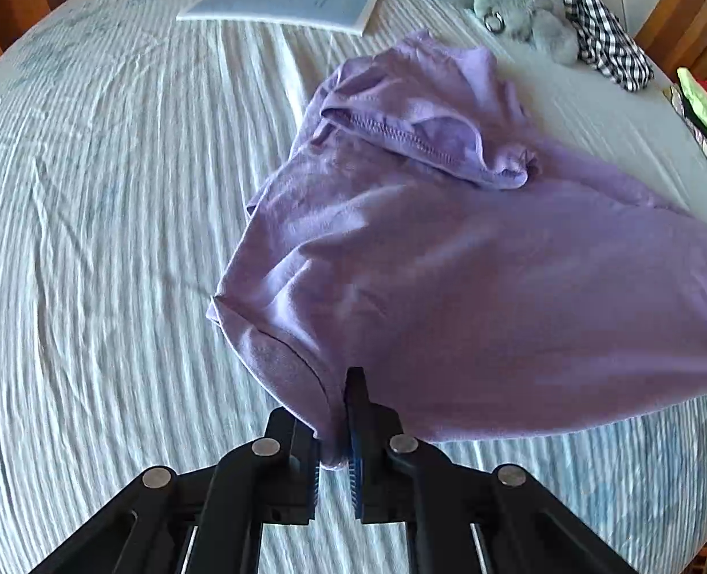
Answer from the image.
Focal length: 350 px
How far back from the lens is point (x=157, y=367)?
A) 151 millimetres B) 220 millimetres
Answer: A) 151 millimetres
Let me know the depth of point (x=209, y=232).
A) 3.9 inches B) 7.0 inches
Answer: B) 7.0 inches
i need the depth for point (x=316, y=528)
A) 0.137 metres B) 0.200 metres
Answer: A) 0.137 metres
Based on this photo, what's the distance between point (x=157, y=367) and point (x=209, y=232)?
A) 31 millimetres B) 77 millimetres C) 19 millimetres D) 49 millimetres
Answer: B) 77 millimetres
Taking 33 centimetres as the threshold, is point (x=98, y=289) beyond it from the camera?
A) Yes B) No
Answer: B) No
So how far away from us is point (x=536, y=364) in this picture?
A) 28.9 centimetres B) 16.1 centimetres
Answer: B) 16.1 centimetres
